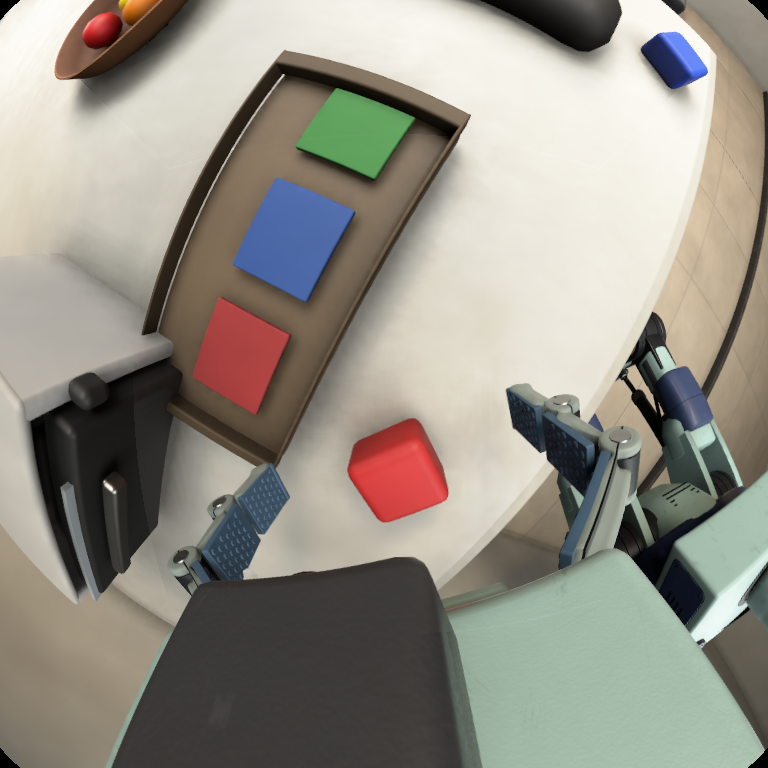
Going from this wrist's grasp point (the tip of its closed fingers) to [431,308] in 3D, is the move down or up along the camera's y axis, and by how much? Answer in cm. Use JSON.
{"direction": "up", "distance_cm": 8.0}

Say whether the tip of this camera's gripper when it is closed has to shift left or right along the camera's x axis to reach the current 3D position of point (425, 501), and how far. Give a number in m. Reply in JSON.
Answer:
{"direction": "right", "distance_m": 0.022}

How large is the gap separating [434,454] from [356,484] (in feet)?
0.172

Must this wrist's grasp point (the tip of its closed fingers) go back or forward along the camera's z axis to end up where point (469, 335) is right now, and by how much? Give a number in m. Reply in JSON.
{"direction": "forward", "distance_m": 0.022}

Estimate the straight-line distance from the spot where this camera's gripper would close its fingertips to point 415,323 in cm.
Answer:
7.6

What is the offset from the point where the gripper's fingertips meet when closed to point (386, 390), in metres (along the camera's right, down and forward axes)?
(-0.001, -0.030, 0.035)

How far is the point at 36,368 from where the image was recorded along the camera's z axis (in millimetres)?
83

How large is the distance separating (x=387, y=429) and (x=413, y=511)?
55 millimetres

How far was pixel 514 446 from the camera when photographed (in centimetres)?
21.3

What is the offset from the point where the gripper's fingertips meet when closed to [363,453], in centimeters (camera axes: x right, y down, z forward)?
(-1.5, 0.7, 1.8)

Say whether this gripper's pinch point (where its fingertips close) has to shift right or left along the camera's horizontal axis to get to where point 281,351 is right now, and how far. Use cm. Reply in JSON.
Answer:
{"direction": "left", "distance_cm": 5.9}

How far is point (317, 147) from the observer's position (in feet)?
0.443

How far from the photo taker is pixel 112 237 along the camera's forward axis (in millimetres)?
173

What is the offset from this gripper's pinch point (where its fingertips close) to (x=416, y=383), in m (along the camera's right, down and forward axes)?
(0.018, -0.035, 0.033)

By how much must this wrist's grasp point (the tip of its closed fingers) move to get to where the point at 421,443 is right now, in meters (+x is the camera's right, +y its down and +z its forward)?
(0.018, -0.001, 0.006)

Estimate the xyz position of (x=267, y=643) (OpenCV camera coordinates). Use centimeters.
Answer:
(-1.1, 2.4, 2.2)

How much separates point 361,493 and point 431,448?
0.168ft

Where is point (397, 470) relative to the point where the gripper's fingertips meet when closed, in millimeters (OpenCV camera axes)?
(5, 15, 7)

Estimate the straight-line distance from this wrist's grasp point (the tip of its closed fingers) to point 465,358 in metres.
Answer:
0.075

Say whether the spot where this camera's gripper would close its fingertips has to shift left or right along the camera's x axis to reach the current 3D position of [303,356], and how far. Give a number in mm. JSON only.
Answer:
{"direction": "left", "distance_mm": 49}
